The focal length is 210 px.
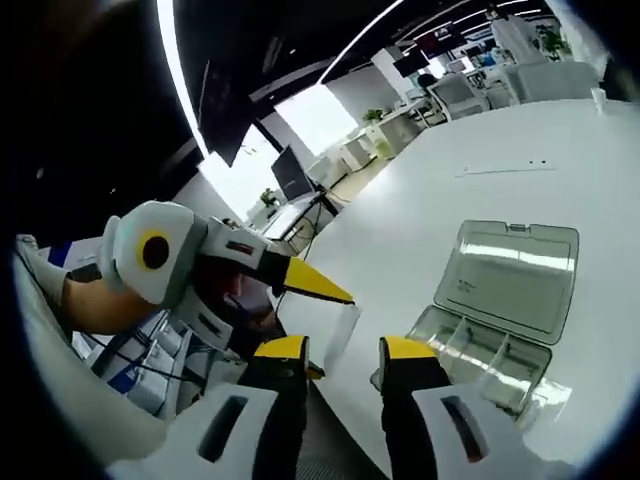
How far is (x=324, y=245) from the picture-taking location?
717 millimetres

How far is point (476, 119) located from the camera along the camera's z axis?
27.09 inches

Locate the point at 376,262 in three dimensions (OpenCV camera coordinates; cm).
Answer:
(8.5, 4.1, 45.1)

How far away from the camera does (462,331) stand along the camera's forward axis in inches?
7.11

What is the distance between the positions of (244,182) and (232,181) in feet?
0.79

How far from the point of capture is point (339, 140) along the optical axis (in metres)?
4.40

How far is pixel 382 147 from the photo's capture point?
354.3 cm

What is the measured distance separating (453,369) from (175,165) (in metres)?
4.52

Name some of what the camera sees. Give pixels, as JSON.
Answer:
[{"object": "clear divider", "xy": [339, 334]}]

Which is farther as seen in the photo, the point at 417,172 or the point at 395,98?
the point at 395,98

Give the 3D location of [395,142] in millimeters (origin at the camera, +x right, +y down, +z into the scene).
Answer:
(1042, -1811, 3376)

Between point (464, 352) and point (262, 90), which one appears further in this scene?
point (262, 90)

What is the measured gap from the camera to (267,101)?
346.9 cm

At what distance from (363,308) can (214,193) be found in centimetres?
401.1

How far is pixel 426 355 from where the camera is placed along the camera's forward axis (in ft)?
0.25

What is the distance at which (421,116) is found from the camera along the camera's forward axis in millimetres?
3042

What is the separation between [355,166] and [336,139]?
77.7 cm

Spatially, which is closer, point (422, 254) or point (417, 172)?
point (422, 254)
